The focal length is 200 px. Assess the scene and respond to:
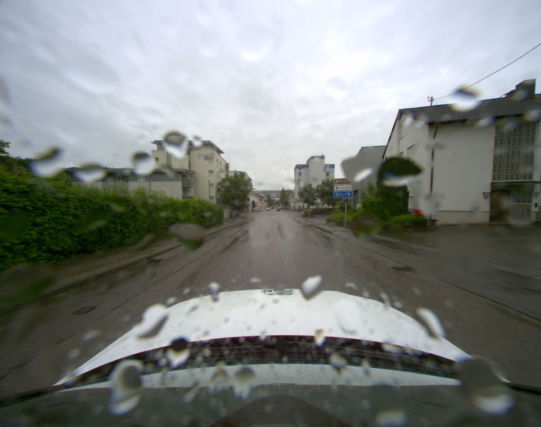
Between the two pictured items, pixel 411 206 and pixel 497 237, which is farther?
pixel 411 206

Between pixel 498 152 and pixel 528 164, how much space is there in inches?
67.3

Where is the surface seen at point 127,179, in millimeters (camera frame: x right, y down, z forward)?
(-26117, -5743, 36109)

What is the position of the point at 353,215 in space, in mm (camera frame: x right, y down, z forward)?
(7120, 239, 18207)

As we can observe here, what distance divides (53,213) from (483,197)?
69.1 ft

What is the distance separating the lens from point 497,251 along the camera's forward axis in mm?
6360

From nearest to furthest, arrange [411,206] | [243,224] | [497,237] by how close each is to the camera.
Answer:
[497,237], [411,206], [243,224]

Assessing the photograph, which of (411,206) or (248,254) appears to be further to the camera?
(411,206)

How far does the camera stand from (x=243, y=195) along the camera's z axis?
1646 inches

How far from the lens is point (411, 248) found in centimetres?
777

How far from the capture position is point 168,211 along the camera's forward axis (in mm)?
11912

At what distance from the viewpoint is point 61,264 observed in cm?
573

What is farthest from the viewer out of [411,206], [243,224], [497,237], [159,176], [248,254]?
[159,176]

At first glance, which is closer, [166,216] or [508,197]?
[166,216]

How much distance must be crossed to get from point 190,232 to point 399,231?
527 inches

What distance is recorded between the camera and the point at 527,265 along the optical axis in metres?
4.98

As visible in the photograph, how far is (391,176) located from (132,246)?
1671 cm

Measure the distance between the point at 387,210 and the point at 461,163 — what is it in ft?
17.9

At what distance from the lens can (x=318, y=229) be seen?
16.9 meters

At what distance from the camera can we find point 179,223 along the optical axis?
495 inches

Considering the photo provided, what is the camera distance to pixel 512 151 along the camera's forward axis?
12712 millimetres

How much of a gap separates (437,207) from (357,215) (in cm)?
573

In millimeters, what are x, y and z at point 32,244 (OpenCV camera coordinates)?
(-6063, 792, 5079)
